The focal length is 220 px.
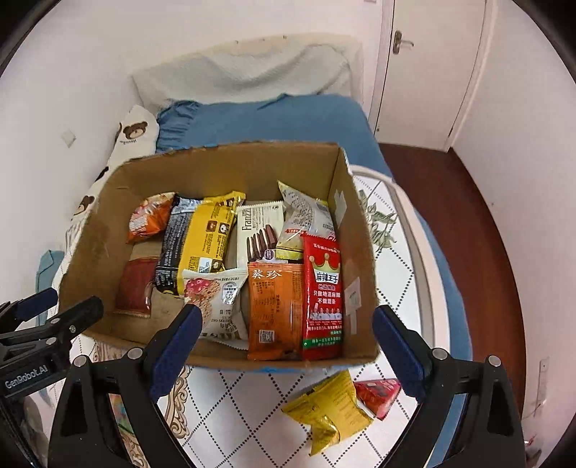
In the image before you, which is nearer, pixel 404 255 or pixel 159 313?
pixel 159 313

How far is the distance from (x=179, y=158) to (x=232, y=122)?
99.4cm

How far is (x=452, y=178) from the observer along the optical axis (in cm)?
142.9

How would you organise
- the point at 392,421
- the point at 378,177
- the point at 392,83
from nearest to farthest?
the point at 392,421, the point at 378,177, the point at 392,83

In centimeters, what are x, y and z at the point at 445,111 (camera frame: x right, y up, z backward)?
(127.4, 107.6, -121.2)

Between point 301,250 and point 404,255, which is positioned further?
point 404,255

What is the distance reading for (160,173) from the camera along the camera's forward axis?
0.899 ft

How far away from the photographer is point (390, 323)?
0.086 metres

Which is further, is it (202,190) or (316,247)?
(202,190)

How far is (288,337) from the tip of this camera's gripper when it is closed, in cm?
10.0

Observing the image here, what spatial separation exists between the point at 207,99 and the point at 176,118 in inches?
9.62

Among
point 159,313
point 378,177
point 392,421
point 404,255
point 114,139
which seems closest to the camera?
point 392,421

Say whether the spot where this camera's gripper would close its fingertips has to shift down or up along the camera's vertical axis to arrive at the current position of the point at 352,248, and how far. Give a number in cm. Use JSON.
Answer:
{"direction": "up", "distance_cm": 3.2}

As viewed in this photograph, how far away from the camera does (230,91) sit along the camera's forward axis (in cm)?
114.9

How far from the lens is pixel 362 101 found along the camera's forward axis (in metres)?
1.254

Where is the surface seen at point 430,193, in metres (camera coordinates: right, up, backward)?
(1.042, 0.370, -1.353)

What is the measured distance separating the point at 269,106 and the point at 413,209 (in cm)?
114.0

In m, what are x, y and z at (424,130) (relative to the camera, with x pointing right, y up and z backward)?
(1.152, 0.960, -1.433)

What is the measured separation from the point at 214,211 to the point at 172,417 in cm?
29.5

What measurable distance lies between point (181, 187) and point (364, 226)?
26.4 centimetres

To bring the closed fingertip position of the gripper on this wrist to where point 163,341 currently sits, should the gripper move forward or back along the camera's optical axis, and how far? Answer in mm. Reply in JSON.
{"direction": "back", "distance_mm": 58}

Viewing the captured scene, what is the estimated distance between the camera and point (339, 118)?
1020 mm

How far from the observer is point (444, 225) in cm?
121.9

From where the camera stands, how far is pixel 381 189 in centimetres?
36.2

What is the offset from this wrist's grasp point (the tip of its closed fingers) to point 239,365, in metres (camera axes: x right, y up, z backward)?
(-0.035, -0.047, -0.007)

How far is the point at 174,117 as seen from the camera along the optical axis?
113.4cm

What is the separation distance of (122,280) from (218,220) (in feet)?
0.586
